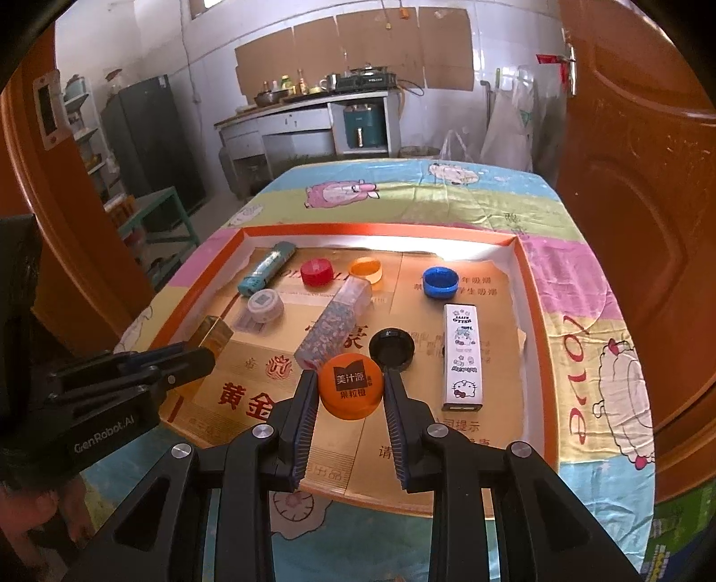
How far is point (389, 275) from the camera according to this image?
249mm

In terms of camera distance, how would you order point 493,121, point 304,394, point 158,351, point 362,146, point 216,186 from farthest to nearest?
point 216,186
point 362,146
point 493,121
point 158,351
point 304,394

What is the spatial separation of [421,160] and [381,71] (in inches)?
46.72

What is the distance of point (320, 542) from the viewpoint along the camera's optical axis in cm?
11.3

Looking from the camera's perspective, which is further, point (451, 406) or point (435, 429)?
point (451, 406)

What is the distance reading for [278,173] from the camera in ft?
5.732

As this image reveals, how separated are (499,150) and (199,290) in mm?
1387

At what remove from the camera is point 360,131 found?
1425mm

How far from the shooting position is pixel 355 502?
0.108 meters

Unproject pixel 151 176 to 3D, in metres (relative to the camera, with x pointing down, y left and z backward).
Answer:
(-1.121, 1.733, -1.718)

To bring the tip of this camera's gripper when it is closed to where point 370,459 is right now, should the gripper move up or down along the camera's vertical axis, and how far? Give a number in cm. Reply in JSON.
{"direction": "down", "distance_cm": 5.4}

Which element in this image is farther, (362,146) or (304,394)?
(362,146)

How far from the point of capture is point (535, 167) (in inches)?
42.72

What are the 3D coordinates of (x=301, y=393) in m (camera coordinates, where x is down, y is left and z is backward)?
(0.033, 0.019, -0.099)

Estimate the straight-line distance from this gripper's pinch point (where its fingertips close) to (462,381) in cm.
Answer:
7.2

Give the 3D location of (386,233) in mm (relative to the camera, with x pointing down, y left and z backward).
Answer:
(-71, -33, -261)

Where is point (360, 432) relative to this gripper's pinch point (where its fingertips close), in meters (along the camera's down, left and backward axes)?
(0.041, -0.003, -0.029)

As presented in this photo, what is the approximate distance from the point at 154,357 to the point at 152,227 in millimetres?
2706

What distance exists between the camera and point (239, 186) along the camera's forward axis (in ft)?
6.232

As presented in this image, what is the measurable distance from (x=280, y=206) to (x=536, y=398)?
41.2cm

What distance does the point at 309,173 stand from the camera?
0.508 meters

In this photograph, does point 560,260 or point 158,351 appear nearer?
point 158,351

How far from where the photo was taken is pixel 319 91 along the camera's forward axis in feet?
4.943

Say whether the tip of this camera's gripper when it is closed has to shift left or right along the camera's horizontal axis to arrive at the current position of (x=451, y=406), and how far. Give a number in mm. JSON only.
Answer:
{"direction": "right", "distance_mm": 59}

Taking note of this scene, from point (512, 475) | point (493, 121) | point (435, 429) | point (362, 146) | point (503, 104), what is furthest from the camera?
point (362, 146)

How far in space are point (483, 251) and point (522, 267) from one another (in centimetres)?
4.5

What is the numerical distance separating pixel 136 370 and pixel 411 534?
188 millimetres
